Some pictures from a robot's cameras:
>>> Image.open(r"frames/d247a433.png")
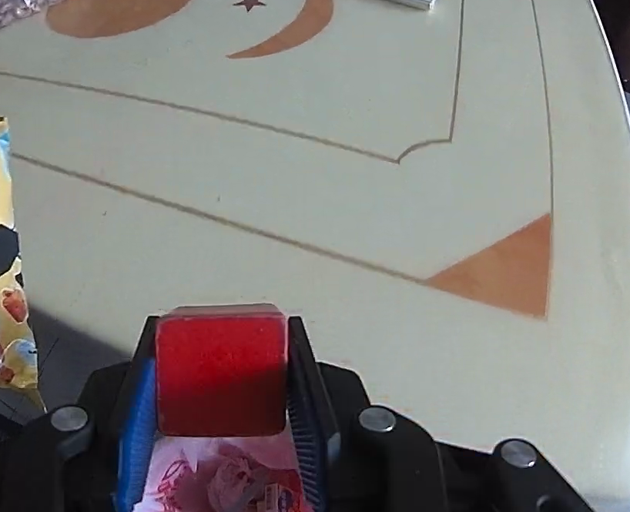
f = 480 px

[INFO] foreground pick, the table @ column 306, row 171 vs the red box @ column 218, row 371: The red box
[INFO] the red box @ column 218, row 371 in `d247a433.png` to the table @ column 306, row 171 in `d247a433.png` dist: 0.291 m
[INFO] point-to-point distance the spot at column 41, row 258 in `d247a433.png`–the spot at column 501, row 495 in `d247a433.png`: 0.359 m
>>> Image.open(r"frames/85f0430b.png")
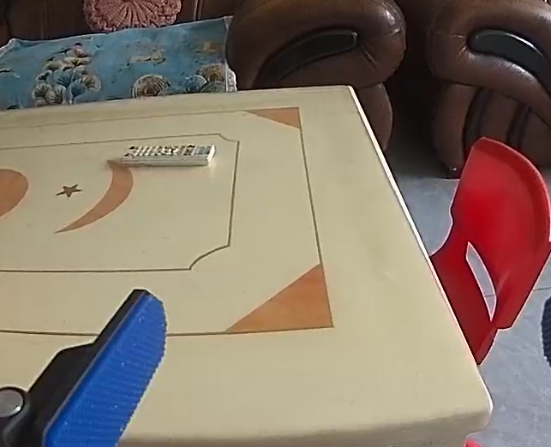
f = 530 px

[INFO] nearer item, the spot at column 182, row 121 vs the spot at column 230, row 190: The spot at column 230, row 190
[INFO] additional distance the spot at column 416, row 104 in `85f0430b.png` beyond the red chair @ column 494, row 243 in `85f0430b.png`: 0.921 m
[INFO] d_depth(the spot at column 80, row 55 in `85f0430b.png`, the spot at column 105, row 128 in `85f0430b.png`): 0.572 m
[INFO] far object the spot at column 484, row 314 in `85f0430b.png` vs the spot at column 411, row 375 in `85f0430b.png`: The spot at column 484, row 314 in `85f0430b.png`
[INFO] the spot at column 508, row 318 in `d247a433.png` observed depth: 0.326 m
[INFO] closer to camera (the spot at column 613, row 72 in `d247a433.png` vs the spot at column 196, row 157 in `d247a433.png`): The spot at column 196, row 157 in `d247a433.png`
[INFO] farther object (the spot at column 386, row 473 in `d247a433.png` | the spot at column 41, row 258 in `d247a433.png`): The spot at column 41, row 258 in `d247a433.png`
